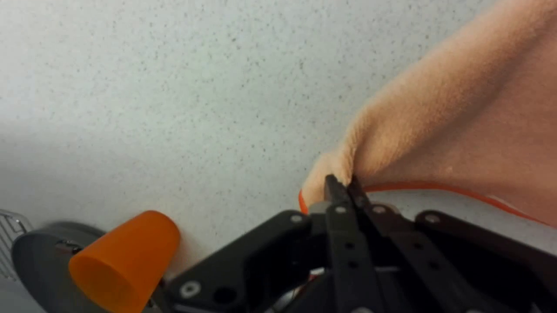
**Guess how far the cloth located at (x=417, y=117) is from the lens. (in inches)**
The cloth located at (x=417, y=117) lies at roughly 7.1 inches from the camera.

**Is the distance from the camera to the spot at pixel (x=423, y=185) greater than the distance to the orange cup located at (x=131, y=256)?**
no

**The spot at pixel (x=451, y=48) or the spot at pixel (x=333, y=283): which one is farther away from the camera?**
Comparing how far the spot at pixel (x=451, y=48) and the spot at pixel (x=333, y=283) are from the camera, the farther is the spot at pixel (x=451, y=48).

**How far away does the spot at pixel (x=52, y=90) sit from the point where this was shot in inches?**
Seen from the camera, the spot at pixel (x=52, y=90) lies at a depth of 11.5 inches.

